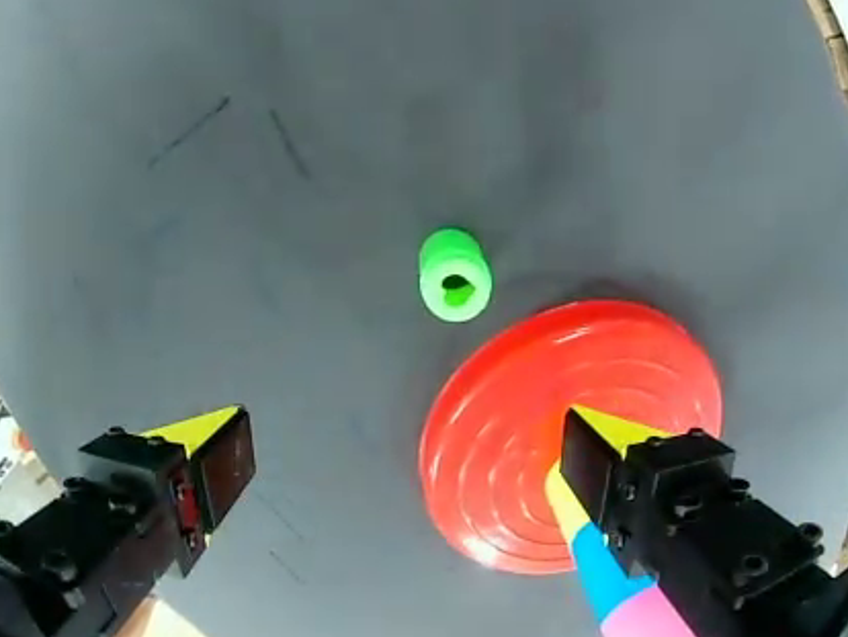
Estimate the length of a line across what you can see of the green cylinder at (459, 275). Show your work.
Physical span ≈ 2.3 cm
Endpoints: (420, 275), (490, 275)
Span in the image = 490 - 420 = 70 px
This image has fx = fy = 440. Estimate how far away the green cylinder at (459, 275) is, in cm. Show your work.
Depth = focal length * physical span / span in the image = 440 * 2.3 / 70 = 14.5 cm
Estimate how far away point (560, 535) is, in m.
0.193
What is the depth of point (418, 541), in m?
0.227
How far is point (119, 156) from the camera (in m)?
0.186
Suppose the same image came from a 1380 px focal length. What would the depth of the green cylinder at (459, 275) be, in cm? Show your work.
Depth = focal length * physical span / span in the image = 1380 * 2.3 / 70 = 45.3 cm
